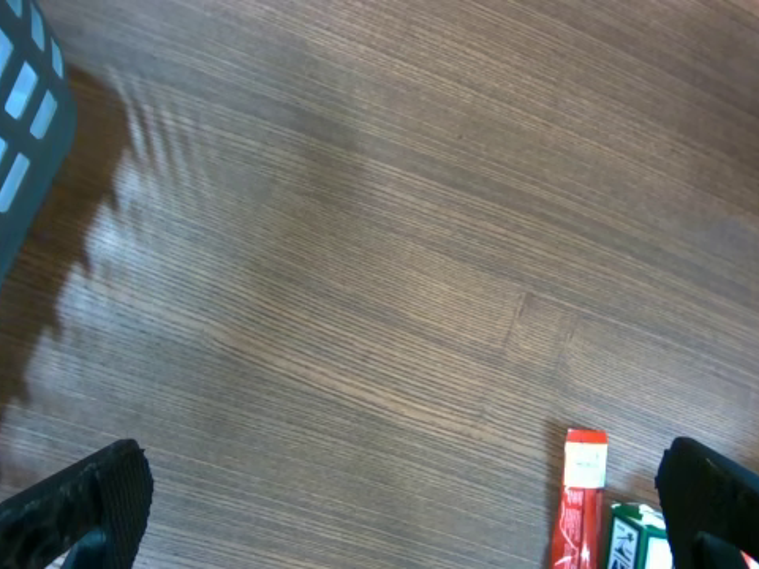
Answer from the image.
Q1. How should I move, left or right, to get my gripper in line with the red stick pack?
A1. Right

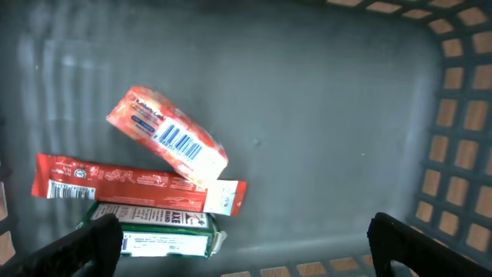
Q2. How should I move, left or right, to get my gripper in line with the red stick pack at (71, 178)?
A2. Left

